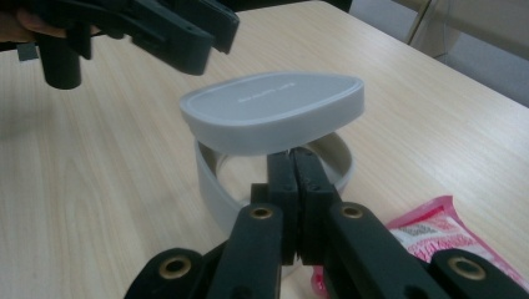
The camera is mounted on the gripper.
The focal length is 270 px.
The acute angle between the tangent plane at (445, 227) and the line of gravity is 50°.
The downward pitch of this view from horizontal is 48°.
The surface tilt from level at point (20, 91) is 0°.
